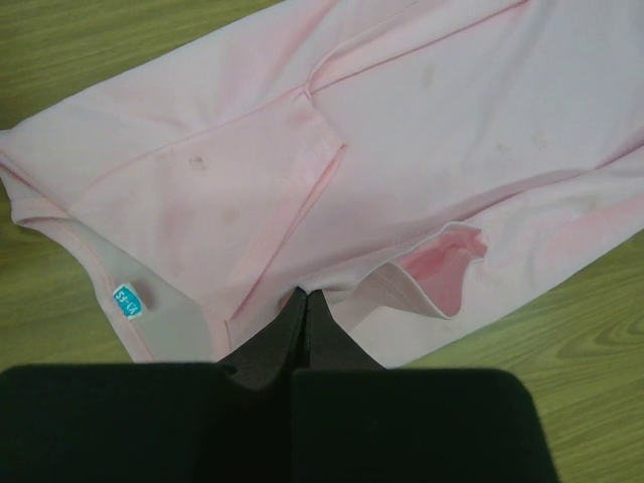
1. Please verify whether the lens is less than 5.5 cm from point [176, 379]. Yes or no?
Yes
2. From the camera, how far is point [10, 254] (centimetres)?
~26.7 cm
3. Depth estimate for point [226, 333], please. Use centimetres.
~28.1 cm
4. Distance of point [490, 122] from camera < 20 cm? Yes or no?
No
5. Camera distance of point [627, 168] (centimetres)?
~30.8 cm
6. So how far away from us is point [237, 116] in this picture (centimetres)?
~27.2 cm
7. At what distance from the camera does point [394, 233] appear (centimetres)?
~29.0 cm
